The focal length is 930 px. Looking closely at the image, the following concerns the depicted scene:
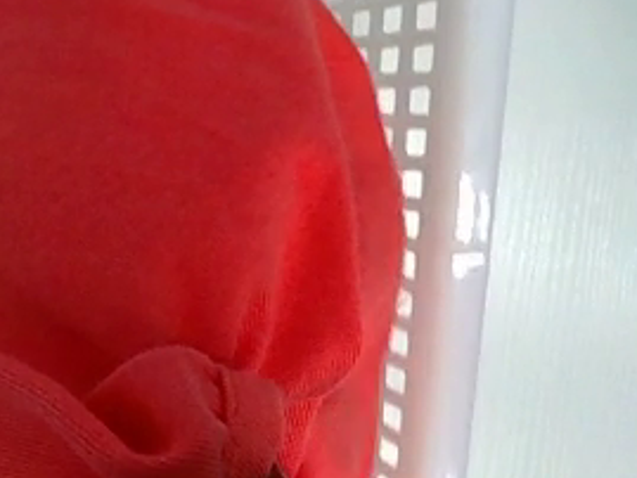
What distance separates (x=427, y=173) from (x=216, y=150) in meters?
0.116

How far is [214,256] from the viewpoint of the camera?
0.392 feet

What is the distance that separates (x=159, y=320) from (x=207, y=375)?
0.011 meters

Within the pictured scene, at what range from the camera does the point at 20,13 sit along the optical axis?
14.2 centimetres

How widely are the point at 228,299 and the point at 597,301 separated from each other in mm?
282

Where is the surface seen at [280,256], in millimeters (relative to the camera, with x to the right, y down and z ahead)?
(-5, 2, 124)

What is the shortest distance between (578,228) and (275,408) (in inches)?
10.83

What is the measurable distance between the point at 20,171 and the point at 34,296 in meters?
0.018

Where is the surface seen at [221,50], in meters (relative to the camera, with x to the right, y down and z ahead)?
(-0.015, -0.028, 0.141)

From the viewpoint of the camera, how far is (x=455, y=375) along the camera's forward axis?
0.780 ft

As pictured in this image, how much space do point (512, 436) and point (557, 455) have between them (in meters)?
0.023

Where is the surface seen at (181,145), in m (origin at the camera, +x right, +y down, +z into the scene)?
(-0.019, -0.013, 0.129)

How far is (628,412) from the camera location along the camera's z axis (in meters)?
0.384

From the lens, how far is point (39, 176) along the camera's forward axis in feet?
0.413

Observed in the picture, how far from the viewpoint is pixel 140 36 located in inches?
5.54

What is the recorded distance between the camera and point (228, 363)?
113 mm

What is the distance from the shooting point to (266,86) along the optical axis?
0.138m

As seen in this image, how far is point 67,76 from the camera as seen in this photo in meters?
0.134
